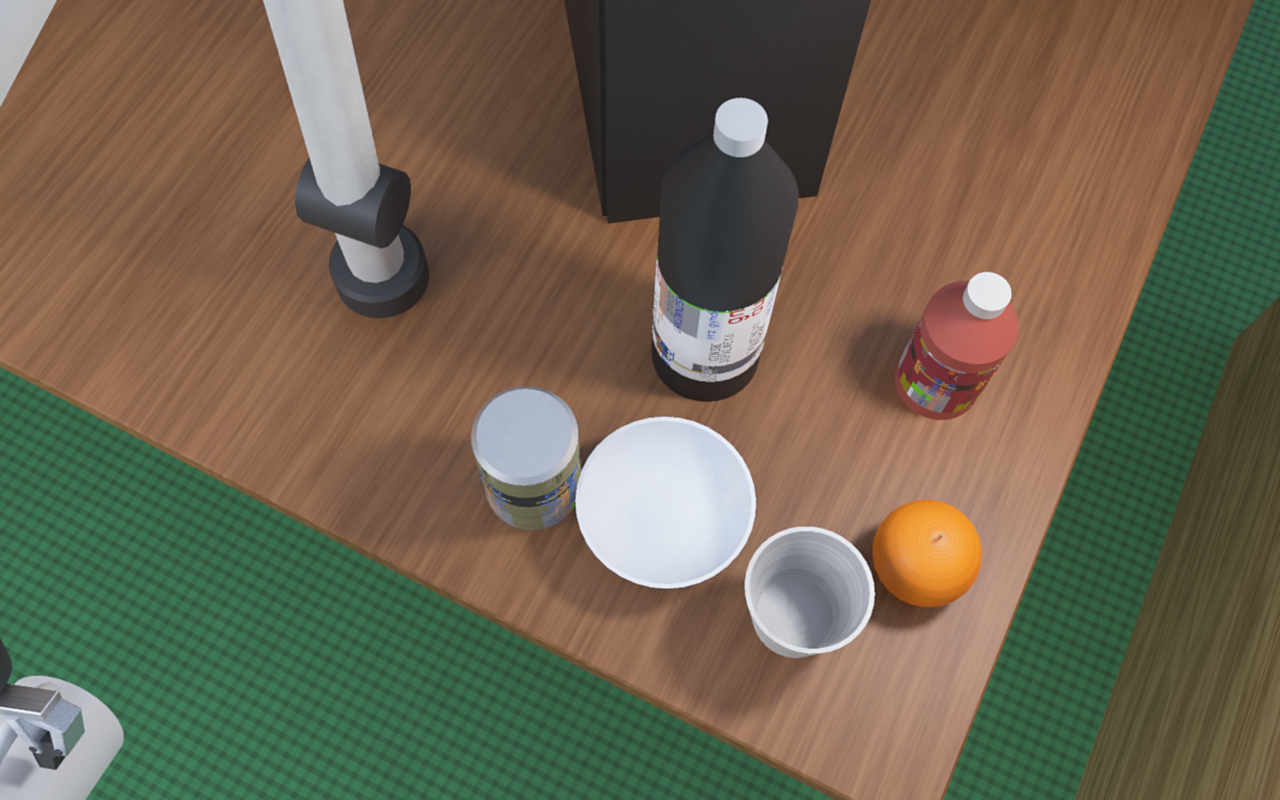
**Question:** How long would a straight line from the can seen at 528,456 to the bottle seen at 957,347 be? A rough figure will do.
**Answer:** 0.31 m.

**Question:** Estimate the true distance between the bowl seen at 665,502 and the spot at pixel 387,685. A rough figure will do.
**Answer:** 0.71 m.

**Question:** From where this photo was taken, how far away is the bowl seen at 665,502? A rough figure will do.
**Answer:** 0.94 m.

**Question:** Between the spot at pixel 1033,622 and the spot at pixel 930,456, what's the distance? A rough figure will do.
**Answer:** 0.69 m.

